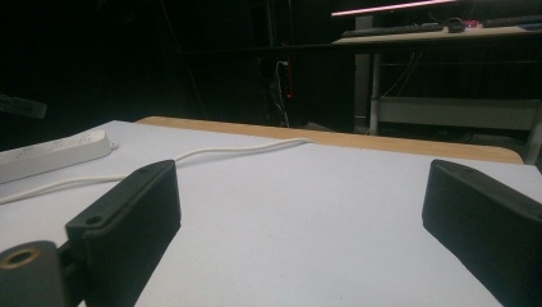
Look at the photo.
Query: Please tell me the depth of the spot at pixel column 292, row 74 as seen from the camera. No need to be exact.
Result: Roughly 2.2 metres
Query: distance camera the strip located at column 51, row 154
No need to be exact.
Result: Roughly 0.4 metres
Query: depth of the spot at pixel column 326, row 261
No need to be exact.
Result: Roughly 0.2 metres
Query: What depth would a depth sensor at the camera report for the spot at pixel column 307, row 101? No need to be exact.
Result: Roughly 2.2 metres
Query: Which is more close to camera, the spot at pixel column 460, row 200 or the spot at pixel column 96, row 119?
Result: The spot at pixel column 460, row 200
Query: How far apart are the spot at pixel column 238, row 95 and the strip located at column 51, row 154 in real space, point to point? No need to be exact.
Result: Roughly 1.4 metres
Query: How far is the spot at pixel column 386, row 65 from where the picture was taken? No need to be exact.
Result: Roughly 1.9 metres
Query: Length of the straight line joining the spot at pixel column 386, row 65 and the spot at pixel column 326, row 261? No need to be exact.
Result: Roughly 2.0 metres
